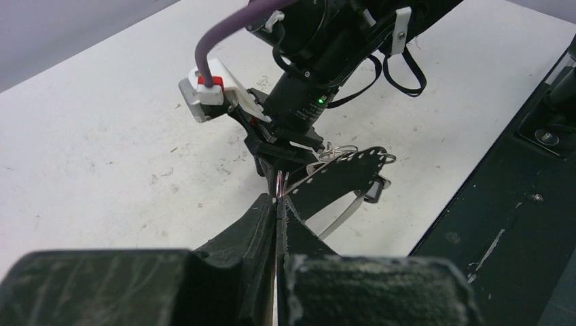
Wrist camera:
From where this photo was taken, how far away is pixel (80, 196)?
Around 42.0 cm.
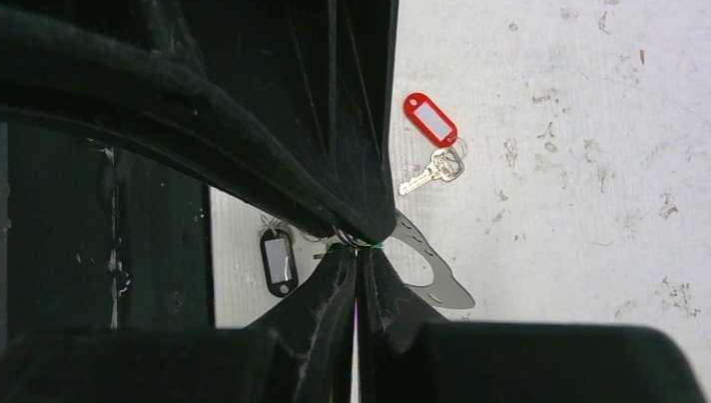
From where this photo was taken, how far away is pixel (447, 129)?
Around 32.6 cm.
